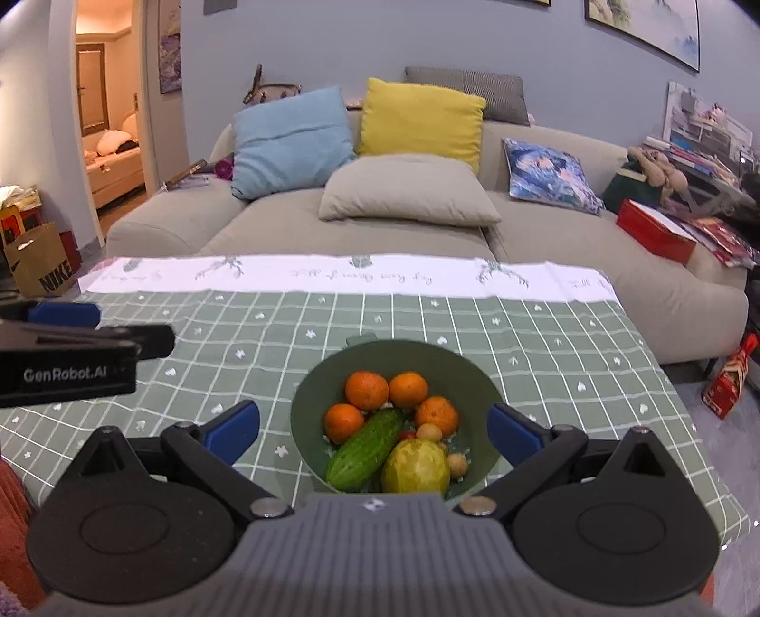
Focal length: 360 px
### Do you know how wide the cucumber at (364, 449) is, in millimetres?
36

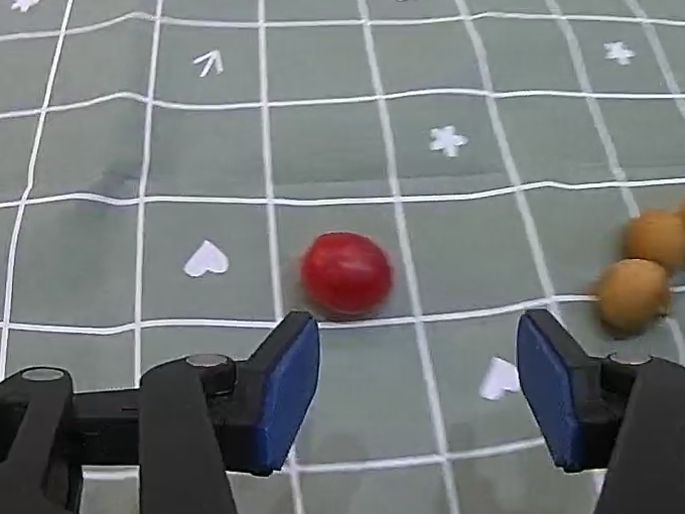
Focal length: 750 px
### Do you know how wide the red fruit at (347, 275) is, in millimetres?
31

